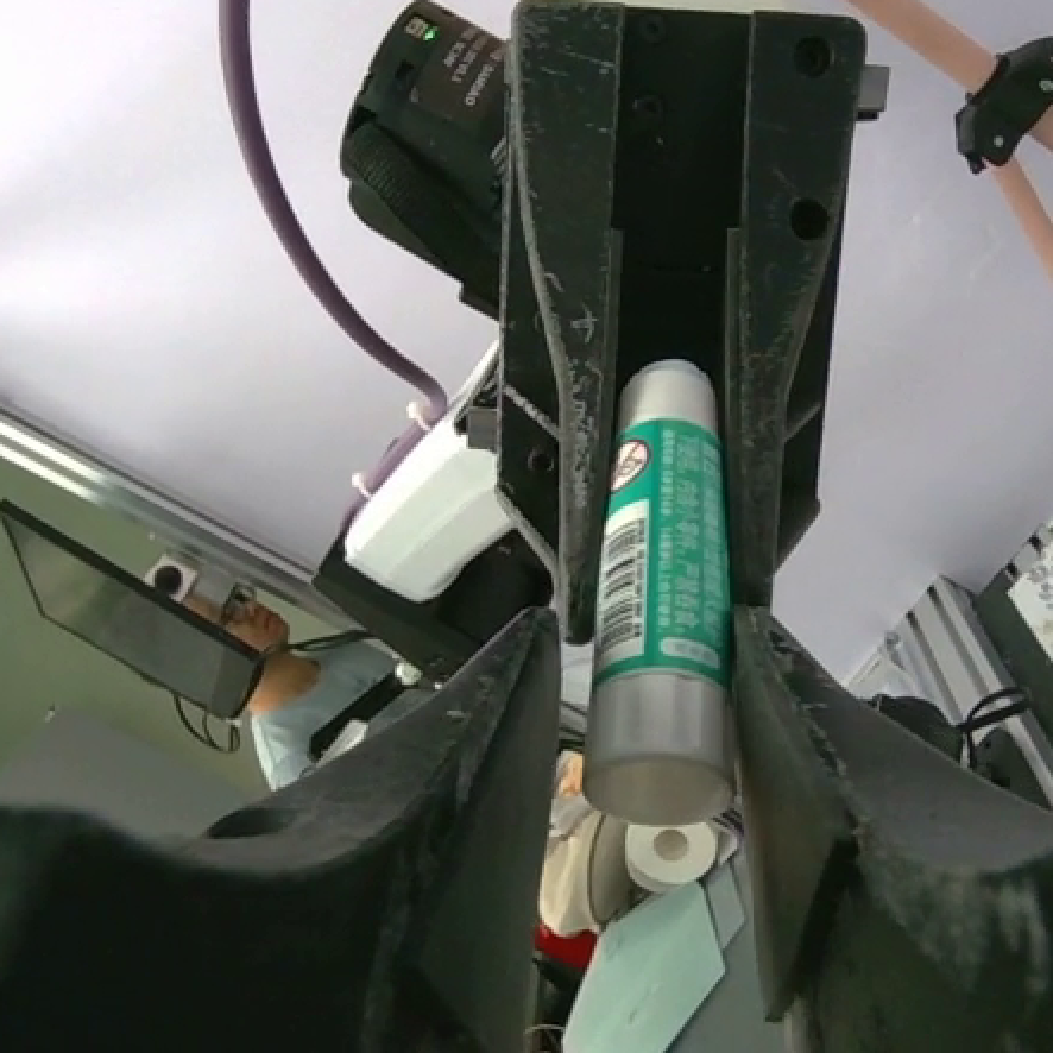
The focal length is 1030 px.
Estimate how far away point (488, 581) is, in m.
0.563
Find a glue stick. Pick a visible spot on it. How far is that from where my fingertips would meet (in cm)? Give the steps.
Where the fingertips would meet: at (643, 621), depth ~ 14.9 cm
Glue stick: at (657, 745), depth ~ 12.6 cm
Forward = object depth - fingertip depth = 12.6 - 14.9 = -2.3 cm
Right of the fingertips ~ 0.2 cm
Down from the fingertips ~ 1.3 cm
Straight-line distance = sqrt(forward**2 + right**2 + down**2) = sqrt((-2.3)**2 + 0.2**2 + 1.3**2) = 2.6 cm
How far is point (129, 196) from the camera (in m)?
0.776
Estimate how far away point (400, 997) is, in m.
0.061
